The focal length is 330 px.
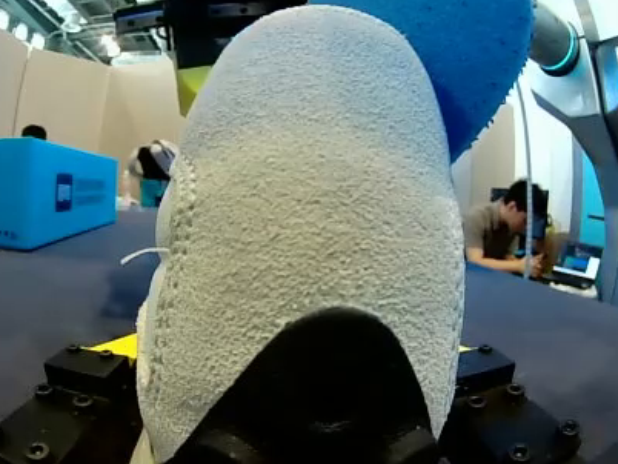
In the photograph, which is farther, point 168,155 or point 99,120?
point 99,120

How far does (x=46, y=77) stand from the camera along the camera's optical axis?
5.474 ft

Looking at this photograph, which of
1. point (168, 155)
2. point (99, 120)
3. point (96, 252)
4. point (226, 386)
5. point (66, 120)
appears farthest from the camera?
point (99, 120)

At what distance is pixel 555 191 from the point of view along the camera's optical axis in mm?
2482

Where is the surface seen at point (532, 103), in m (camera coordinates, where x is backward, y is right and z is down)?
(-2.672, 2.431, -1.293)

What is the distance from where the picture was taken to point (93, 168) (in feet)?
1.583

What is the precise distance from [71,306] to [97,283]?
0.209ft

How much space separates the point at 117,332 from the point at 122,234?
1.291 ft

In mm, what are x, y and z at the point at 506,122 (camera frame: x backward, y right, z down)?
(-2551, 1903, -991)

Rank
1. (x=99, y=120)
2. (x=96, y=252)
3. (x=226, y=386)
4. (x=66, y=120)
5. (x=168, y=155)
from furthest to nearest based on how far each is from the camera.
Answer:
(x=99, y=120), (x=66, y=120), (x=168, y=155), (x=96, y=252), (x=226, y=386)

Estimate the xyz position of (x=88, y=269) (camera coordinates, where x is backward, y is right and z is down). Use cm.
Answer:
(-27.8, -22.5, 4.3)

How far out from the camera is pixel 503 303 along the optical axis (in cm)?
28.3

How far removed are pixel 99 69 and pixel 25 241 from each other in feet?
8.472

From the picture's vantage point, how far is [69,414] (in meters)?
0.047

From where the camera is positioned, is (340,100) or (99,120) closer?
(340,100)

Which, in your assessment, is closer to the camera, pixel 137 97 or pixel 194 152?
pixel 194 152

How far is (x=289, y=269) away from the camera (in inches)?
1.95

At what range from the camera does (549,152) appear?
2.528 metres

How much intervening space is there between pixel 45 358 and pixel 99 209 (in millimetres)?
504

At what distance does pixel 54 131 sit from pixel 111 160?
2.099m

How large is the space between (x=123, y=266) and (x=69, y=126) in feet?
8.169

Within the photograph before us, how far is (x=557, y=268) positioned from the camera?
1.673 m

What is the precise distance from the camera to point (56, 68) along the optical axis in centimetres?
170.9
